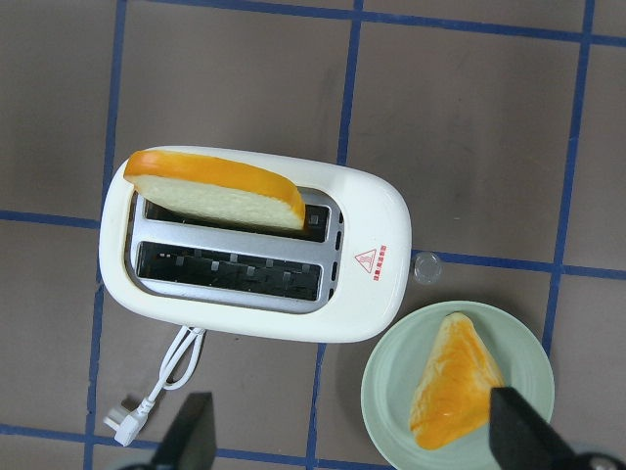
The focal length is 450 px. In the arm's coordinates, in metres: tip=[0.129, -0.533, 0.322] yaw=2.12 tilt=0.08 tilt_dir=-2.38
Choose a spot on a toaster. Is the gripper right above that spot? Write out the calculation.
Toaster: at (325, 283)
Going straight down, the gripper lands at: (337, 316)
Gap right in the image ≈ -0.008 m
Gap up in the image ≈ 0.022 m
Image right, in the arm's axes = (cos(yaw), sin(yaw)) = (cos(2.12), sin(2.12)) = (-0.522, 0.853)
Image up, in the arm's axes = (-sin(yaw), cos(yaw)) = (-0.853, -0.522)
Move = gap right * image right + gap up * image up = -0.008 * (-0.522, 0.853) + 0.022 * (-0.853, -0.522) = (-0.015, -0.018) m
New position = tip + move = (0.129, -0.533) + (-0.015, -0.018) = (0.114, -0.551) m
Distance to move = sqrt((-0.015)^2 + (-0.018)^2) = 0.023 m
Lined up (within 0.02 m)? 0.023 >= 0.02, so no
